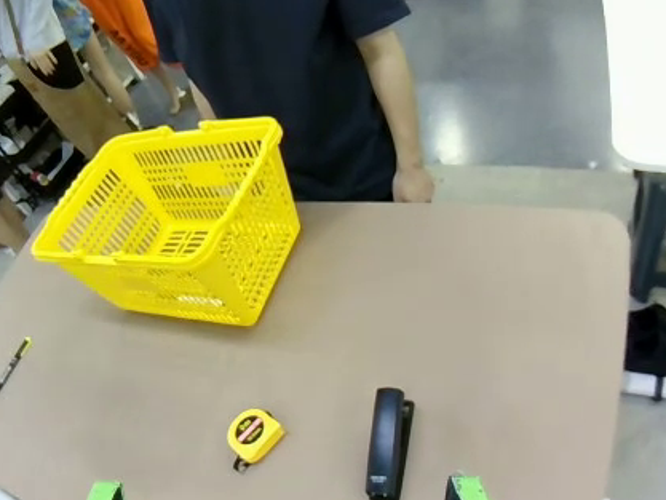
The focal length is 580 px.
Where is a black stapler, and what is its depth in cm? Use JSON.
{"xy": [388, 446], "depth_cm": 57.3}
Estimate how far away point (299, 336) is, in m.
0.76
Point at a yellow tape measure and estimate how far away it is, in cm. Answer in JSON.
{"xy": [257, 435], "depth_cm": 67.7}
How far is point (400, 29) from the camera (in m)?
2.92
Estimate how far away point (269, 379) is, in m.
0.74
